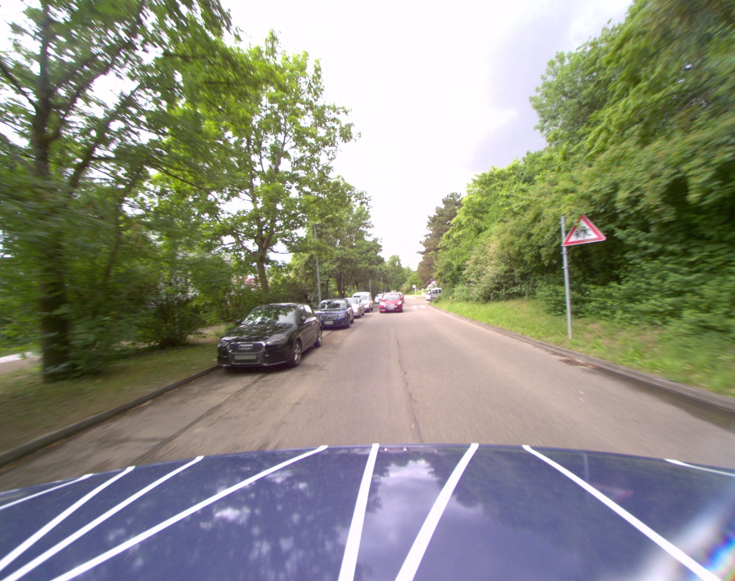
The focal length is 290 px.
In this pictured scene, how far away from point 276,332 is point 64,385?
3.55 meters

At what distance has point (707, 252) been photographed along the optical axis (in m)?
5.08

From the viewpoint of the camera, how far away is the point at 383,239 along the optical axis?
36.6 metres

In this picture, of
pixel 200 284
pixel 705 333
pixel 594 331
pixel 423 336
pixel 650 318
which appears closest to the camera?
pixel 705 333

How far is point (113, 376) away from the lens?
19.8ft

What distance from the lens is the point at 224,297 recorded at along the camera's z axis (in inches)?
446

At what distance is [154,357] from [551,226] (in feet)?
36.8

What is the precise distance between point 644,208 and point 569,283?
395 cm

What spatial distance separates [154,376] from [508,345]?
8.91 m

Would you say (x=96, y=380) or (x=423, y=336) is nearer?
(x=96, y=380)

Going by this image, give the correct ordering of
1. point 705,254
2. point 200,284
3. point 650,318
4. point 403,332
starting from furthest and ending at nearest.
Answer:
point 403,332 > point 200,284 > point 650,318 > point 705,254

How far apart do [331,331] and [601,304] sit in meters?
10.0

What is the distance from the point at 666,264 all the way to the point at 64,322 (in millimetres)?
11234

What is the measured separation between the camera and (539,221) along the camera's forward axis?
877cm

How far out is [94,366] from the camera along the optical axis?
5468mm

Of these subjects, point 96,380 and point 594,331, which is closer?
point 96,380

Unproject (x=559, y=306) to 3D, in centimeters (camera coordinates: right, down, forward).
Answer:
(630, 52, 936)

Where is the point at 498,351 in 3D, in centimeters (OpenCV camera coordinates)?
(363, 168, 789)

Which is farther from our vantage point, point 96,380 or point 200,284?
point 200,284

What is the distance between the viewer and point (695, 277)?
17.1 ft

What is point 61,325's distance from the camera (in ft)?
16.8

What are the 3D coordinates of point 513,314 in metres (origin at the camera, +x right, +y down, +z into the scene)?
(6.19, 1.02, 12.09)

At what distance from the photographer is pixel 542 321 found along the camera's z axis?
32.5ft
